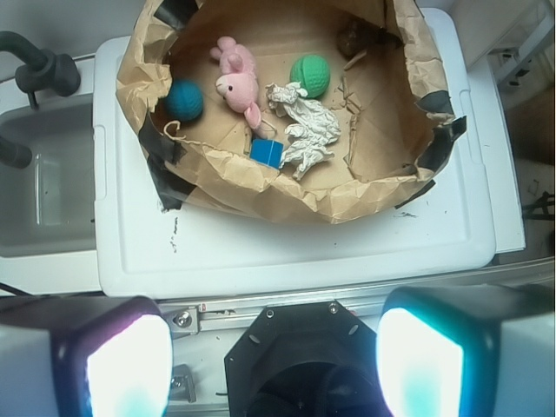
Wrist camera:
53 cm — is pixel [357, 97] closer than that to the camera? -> Yes
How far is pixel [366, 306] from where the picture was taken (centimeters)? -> 28.3 cm
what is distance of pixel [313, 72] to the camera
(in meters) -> 0.280 m
